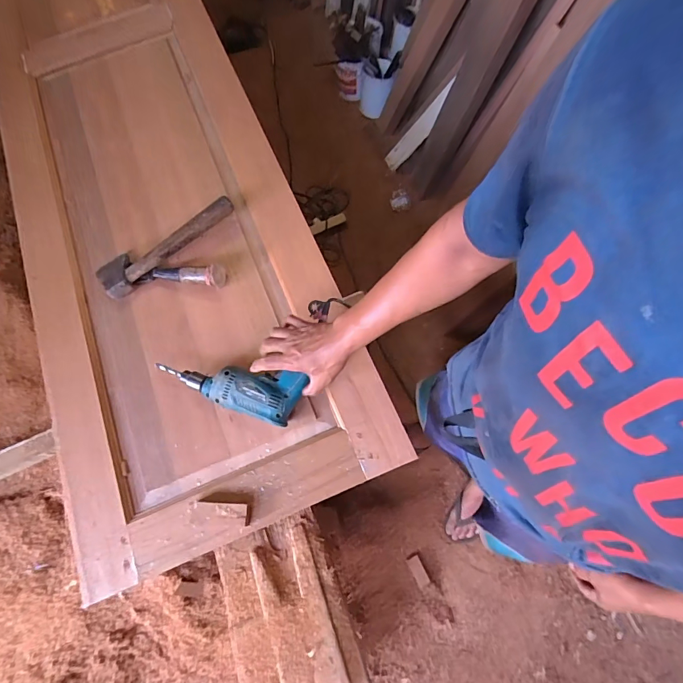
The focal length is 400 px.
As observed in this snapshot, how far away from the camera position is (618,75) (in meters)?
0.213

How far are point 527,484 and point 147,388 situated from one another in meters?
0.677

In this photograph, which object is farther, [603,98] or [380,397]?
[380,397]

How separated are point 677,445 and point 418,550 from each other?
122.6cm

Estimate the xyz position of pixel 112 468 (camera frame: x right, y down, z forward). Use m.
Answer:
(-0.415, 0.231, 0.733)

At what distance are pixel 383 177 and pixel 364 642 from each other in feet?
5.919

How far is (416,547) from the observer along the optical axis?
4.223 ft

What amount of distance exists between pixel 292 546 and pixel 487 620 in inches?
35.03

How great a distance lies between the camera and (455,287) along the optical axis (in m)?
0.525

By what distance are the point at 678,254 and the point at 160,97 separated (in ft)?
3.813

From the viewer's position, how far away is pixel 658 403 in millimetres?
227

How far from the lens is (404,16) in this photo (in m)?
2.028

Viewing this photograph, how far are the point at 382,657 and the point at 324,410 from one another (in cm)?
92.9

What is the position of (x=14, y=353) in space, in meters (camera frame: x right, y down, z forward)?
(-0.728, 0.026, 0.897)

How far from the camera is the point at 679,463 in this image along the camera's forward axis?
23.4 cm

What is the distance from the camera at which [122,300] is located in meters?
0.829

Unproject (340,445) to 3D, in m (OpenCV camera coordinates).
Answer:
(-0.003, 0.183, 0.710)

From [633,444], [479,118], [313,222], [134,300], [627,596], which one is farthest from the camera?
[313,222]

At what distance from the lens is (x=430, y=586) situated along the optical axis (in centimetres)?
126.3

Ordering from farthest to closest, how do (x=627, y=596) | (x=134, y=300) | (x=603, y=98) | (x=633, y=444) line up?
(x=134, y=300) → (x=627, y=596) → (x=633, y=444) → (x=603, y=98)

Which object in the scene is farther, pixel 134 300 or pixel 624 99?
pixel 134 300

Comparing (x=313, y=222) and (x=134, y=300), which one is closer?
(x=134, y=300)

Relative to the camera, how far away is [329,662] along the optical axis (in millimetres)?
656
